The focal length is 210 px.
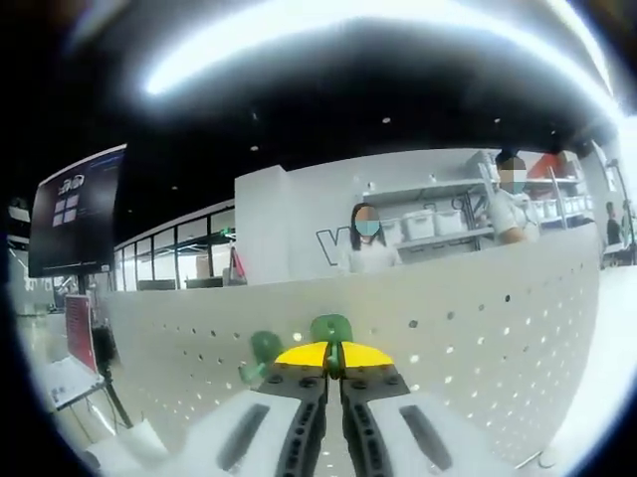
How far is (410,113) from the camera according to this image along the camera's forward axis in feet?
6.346

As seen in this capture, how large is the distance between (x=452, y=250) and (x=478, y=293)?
260.4 centimetres

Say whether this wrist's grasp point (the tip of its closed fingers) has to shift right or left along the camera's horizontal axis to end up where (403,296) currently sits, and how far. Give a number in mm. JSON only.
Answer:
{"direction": "right", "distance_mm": 34}

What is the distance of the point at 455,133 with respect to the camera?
2.219 metres

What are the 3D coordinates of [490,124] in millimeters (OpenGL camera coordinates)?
(2190, 1647, -1917)

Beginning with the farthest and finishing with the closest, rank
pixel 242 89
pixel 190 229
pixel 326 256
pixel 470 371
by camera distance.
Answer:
pixel 190 229
pixel 326 256
pixel 242 89
pixel 470 371

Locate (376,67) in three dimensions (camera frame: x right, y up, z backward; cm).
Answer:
(39.8, 154.2, -131.5)

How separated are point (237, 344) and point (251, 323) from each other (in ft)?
0.080

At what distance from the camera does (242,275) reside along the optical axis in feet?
8.283

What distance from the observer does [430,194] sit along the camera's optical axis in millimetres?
2230

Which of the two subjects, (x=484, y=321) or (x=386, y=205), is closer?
(x=484, y=321)

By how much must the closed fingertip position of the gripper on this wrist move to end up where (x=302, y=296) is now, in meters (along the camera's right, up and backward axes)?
(-0.030, 0.022, -0.004)

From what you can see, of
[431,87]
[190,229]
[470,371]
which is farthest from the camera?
[190,229]

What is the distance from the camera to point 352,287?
128 millimetres

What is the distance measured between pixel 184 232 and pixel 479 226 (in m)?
5.304

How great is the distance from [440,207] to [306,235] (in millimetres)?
1800

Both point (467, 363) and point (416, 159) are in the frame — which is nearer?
point (467, 363)

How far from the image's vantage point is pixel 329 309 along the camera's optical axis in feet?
0.422

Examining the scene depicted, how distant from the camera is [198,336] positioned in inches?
5.65

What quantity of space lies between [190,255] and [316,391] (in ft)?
15.254

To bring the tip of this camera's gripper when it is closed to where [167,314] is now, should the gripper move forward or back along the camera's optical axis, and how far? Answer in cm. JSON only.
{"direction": "forward", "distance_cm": 2.4}

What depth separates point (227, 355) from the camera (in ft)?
0.451

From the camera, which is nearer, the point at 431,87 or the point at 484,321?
the point at 484,321

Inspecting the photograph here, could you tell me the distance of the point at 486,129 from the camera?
2032mm

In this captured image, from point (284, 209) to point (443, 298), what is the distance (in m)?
2.684

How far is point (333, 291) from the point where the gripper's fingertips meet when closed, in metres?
0.027

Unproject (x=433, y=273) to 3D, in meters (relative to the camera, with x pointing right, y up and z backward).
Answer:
(0.064, -0.019, -0.121)
